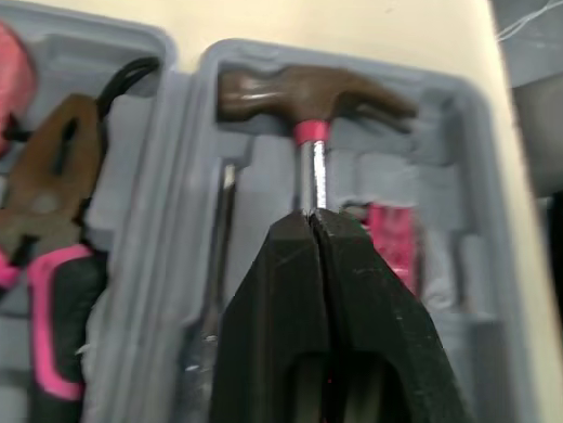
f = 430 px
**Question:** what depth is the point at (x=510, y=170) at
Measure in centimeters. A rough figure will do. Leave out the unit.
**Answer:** 19

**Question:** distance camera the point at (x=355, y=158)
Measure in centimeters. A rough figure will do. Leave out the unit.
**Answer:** 16

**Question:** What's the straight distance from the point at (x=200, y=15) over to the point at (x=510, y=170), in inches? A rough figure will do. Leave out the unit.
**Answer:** 6

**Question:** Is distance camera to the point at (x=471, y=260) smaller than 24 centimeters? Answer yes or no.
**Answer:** yes

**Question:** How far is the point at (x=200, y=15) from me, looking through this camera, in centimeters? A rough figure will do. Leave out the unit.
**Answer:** 19

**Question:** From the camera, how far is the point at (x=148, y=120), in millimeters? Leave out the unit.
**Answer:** 153

